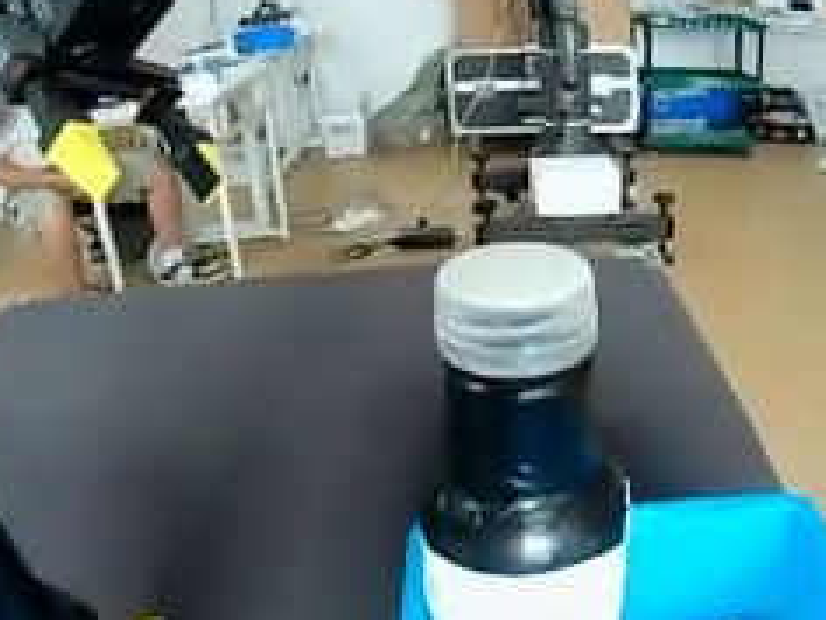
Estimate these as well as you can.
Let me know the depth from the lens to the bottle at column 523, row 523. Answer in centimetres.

I'd say 19.3 cm.

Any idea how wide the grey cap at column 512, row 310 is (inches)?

Somewhere near 1.5 in.

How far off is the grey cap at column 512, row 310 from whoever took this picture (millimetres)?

The camera is 170 mm from the grey cap at column 512, row 310.

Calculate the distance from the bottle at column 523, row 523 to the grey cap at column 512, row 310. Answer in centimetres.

Close to 5.9 cm.

